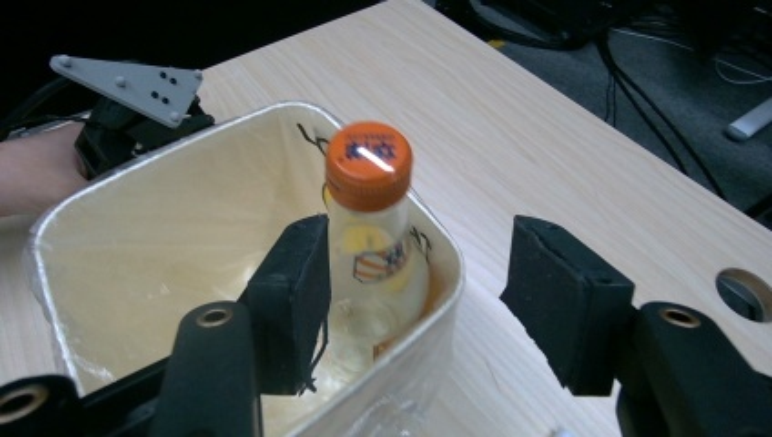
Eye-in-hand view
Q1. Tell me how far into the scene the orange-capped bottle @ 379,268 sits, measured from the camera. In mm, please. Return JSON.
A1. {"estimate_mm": 154}

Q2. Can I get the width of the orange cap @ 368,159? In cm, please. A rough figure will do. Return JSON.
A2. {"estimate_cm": 3}

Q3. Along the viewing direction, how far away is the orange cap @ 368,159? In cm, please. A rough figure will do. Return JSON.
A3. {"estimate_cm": 13}

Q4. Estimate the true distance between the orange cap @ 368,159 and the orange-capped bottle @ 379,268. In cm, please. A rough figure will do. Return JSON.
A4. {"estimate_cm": 5}

